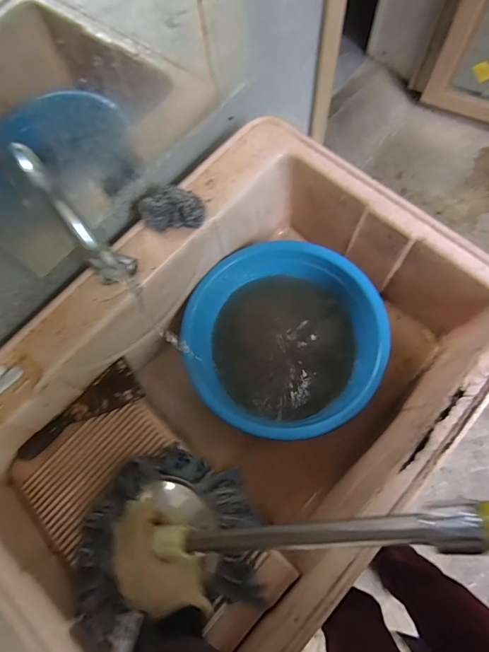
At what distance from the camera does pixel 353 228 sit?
0.703 m

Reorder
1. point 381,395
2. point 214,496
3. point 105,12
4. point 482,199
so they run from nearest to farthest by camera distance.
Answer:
point 214,496 → point 381,395 → point 482,199 → point 105,12

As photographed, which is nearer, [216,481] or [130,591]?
[130,591]

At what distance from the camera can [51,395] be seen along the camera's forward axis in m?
0.610

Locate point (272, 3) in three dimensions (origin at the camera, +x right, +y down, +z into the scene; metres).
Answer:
(0.045, -0.523, 0.650)

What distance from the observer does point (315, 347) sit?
2.436ft

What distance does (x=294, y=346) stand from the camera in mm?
747

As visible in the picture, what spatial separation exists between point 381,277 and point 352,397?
240 millimetres

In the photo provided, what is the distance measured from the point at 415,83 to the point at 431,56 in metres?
0.109

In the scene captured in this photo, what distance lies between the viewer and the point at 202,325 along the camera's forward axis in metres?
0.710

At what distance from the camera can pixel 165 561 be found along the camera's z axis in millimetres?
462

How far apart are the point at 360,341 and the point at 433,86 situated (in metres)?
1.359

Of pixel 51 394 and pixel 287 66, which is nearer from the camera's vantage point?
pixel 51 394

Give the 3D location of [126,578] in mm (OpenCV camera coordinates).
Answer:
(-138, 295, 469)

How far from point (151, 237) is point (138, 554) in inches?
17.27

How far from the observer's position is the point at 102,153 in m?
0.557

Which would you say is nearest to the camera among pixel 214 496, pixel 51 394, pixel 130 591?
pixel 130 591

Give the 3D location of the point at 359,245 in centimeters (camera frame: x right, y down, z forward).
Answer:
(21.0, -14.7, 73.2)

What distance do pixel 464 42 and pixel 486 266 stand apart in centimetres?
124.4

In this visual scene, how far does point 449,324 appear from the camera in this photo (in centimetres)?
71.5

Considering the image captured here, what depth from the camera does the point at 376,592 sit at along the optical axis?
1111 mm

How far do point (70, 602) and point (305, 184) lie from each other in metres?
0.712

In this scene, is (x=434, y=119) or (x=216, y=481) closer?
(x=216, y=481)
